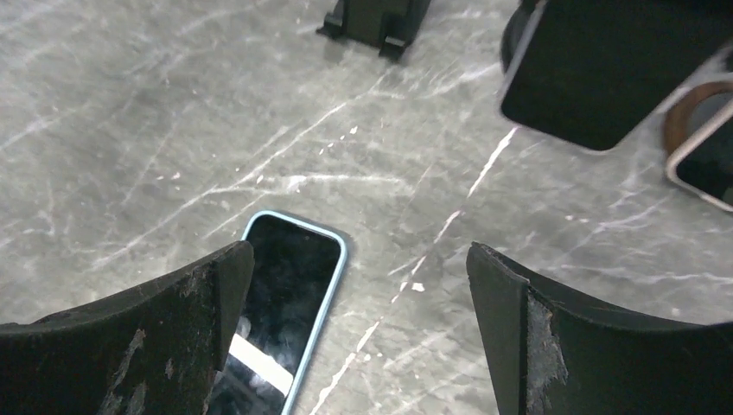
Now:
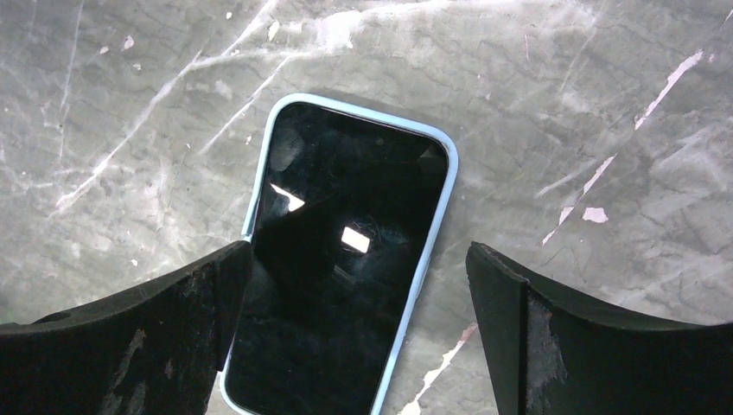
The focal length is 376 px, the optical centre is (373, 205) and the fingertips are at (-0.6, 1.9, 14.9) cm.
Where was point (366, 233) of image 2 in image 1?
[294, 288]
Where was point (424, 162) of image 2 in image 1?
[329, 250]
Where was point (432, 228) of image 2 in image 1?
[329, 288]
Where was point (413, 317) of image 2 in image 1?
[315, 348]
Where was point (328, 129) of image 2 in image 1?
[281, 230]
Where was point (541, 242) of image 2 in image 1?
[391, 301]
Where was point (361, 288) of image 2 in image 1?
[287, 322]
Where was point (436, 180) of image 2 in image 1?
[334, 260]
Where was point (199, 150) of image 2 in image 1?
[202, 236]
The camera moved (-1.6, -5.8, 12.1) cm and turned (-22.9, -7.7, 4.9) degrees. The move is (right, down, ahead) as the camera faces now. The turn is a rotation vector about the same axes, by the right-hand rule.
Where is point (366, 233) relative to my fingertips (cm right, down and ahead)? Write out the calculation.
Same point in image 1: (294, 288)
Lens distortion: small
With the camera's turn undone = (294, 288) rotated by (22.9, 7.7, -4.9) degrees = (347, 140)
Shift in y = 140 − 233 = -93 px
Pixels from centre = 140 − 205 = -65 px
Depth = (focal length × move down − pixels from centre × move ahead) / shift = (376 × (-5.8) − (-65) × 12.1) / (-93) = (-2180.8 − (-786.5)) / (-93) = -1394.3 / (-93) = 15.0 cm
Right of the camera = (x − centre x) × depth / focal length = (366 − 373) × 15.0 / 376 = -0.3 cm
Down from the camera = (y − centre y) × depth / focal length = (233 − 205) × 15.0 / 376 = 1.1 cm
From the fingertips = (right, down, depth) − fingertips = (-0.3, 1.1, 15.0) − (-0.6, 1.9, 14.9) = (0.3, -0.8, 0.1) cm
Is that point where the fingertips would close? maybe
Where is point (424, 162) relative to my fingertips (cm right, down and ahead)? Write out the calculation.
Same point in image 1: (329, 250)
Lens distortion: small
With the camera's turn undone = (329, 250) rotated by (22.9, 7.7, -4.9) degrees = (377, 98)
Shift in y = 98 − 162 = -64 px
Pixels from centre = 98 − 205 = -107 px
Depth = (focal length × move down − pixels from centre × move ahead) / shift = (376 × (-5.8) − (-107) × 12.1) / (-64) = (-2180.8 − (-1294.7)) / (-64) = -886.1 / (-64) = 13.8 cm
Right of the camera = (x − centre x) × depth / focal length = (424 − 373) × 13.8 / 376 = 1.9 cm
Down from the camera = (y − centre y) × depth / focal length = (162 − 205) × 13.8 / 376 = -1.6 cm
From the fingertips = (right, down, depth) − fingertips = (1.9, -1.6, 13.8) − (-0.6, 1.9, 14.9) = (2.5, -3.5, -1.1) cm
Is that point where the fingertips would close? no
